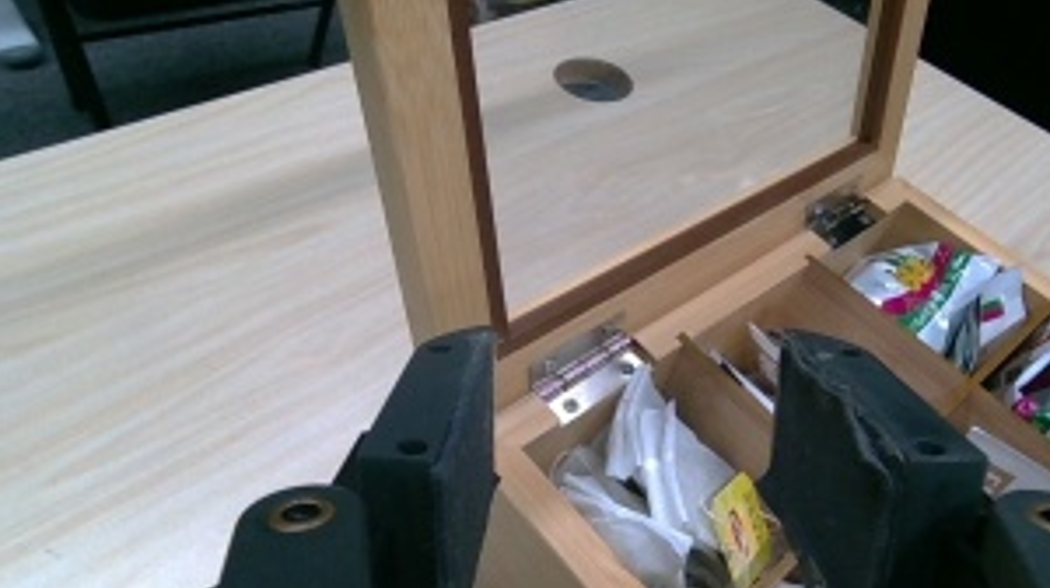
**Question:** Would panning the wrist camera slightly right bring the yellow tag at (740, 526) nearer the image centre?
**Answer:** Yes

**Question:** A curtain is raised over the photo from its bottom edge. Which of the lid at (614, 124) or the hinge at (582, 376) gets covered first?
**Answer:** The hinge

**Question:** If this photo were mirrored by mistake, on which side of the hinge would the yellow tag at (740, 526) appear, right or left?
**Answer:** Left

